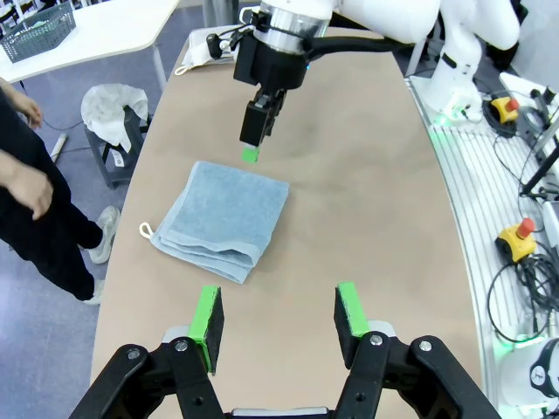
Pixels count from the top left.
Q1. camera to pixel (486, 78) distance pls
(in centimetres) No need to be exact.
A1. approx. 225 centimetres

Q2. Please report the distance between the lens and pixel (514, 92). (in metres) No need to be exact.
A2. approx. 0.88 metres

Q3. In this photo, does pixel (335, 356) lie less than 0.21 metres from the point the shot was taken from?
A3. no

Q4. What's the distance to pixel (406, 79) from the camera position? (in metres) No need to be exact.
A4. approx. 0.94 metres

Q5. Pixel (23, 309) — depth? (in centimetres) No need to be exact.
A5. approx. 124 centimetres

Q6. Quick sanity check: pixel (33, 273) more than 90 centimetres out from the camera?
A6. yes

